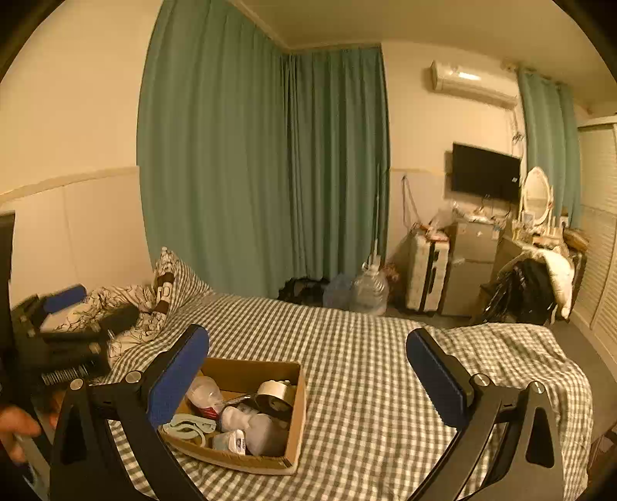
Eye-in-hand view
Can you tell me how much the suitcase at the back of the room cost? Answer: No, I can't tell its price from the photo.
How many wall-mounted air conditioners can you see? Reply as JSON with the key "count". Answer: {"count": 1}
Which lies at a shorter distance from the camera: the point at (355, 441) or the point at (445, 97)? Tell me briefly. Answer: The point at (355, 441), it seems.
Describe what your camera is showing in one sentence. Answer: A cardboard box of assorted items sits on a bed with a checked cover, between dark gripper fingers, in a room with green curtains, a suitcase, a small fridge and a wall-mounted screen.
